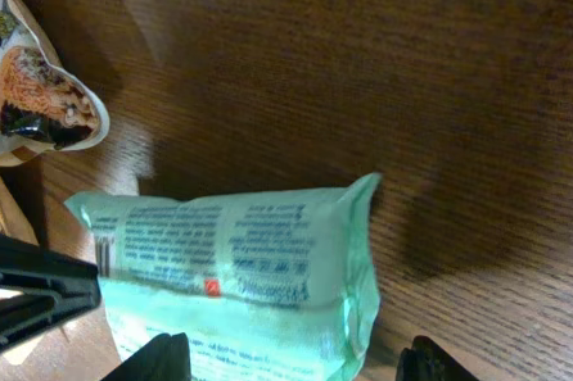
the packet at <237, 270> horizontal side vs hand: Left.
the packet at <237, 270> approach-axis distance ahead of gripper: 1.8 centimeters.
